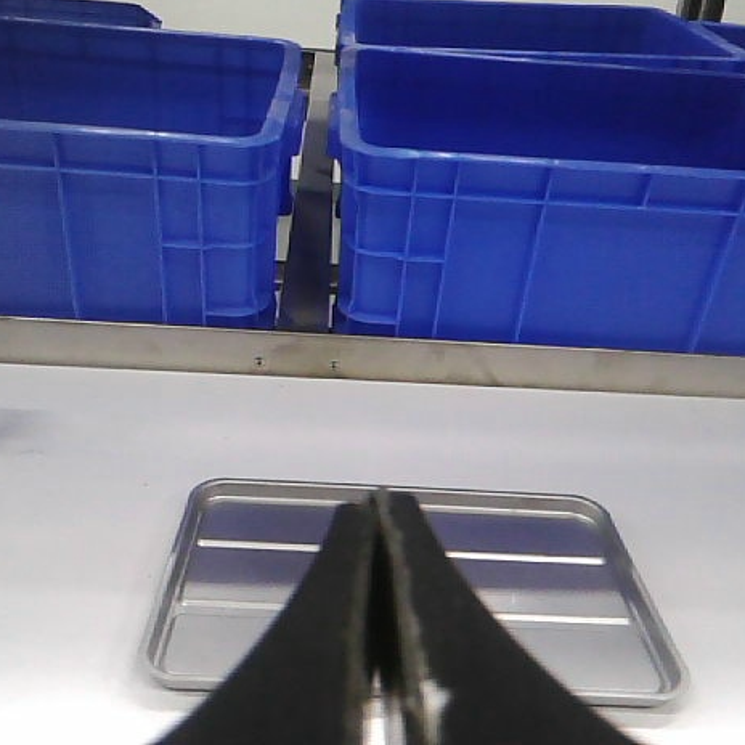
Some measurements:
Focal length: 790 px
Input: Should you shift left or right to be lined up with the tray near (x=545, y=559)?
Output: right
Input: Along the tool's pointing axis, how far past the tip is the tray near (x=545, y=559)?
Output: 258 mm
